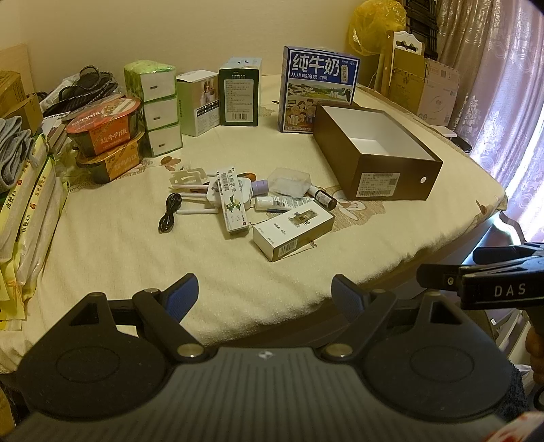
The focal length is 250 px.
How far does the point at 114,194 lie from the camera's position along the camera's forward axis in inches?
21.11

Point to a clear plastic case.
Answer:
[289,177]

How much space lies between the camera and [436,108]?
3.835ft

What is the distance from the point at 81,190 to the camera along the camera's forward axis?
0.549 metres

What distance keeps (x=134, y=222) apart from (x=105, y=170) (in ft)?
0.656

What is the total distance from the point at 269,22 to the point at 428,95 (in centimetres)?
100.3

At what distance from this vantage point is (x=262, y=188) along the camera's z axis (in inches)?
21.22

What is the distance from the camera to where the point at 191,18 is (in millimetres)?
1007

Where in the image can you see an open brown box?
[377,155]

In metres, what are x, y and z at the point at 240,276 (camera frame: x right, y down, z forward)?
(-0.038, 0.098, 0.397)

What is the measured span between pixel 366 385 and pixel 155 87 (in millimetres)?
683

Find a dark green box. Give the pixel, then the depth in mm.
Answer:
(240, 94), 751 mm

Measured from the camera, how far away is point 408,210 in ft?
1.765

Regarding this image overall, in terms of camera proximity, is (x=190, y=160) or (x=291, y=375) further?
(x=190, y=160)

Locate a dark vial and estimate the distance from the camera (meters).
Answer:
(325, 198), 0.522 meters

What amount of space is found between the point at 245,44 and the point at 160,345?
1.548 m

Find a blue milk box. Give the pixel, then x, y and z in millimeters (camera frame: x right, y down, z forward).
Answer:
[318, 90], at (165, -386, 705)

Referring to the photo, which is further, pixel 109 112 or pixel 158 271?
pixel 109 112

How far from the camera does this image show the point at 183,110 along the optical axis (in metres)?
0.710

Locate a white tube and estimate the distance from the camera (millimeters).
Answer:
(282,203), 512 millimeters

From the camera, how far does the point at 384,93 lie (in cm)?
131.3

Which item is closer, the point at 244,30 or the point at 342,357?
the point at 342,357

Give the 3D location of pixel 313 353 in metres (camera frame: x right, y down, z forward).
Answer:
(0.013, 0.037, 0.060)
